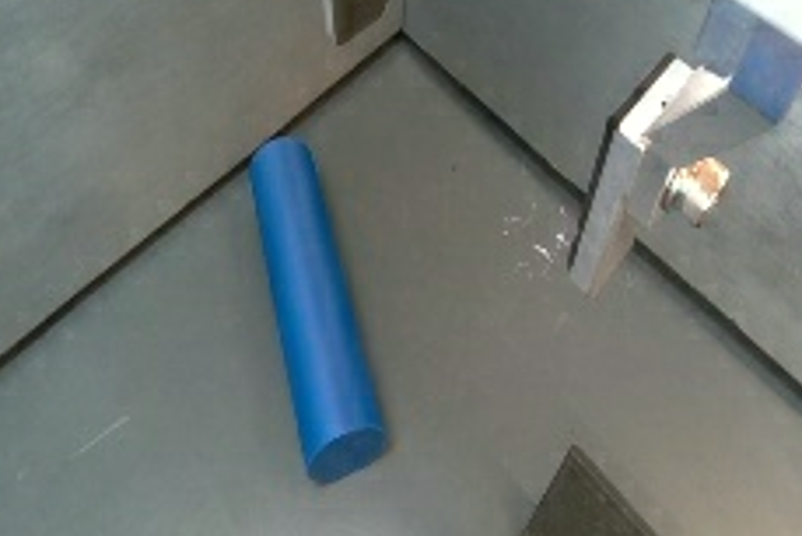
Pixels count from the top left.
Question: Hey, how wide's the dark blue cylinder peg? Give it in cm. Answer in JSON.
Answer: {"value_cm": 3.5}

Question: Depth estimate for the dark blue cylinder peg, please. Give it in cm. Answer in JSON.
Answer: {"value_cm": 27.9}

